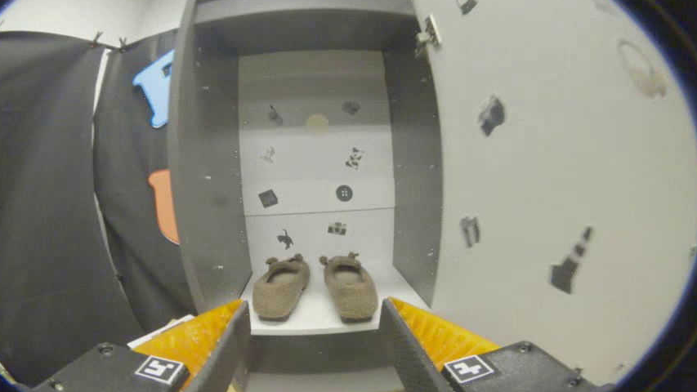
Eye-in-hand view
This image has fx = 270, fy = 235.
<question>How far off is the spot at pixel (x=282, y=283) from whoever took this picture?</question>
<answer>~39.5 centimeters</answer>
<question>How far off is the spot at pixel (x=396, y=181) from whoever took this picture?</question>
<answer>~60.9 centimeters</answer>
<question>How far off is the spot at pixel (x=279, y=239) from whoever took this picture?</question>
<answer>~60.9 centimeters</answer>
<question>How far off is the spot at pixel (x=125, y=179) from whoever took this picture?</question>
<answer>~67.4 centimeters</answer>
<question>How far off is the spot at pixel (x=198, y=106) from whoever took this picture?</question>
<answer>~35.6 centimeters</answer>
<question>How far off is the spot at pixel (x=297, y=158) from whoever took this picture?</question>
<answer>~59.8 centimeters</answer>
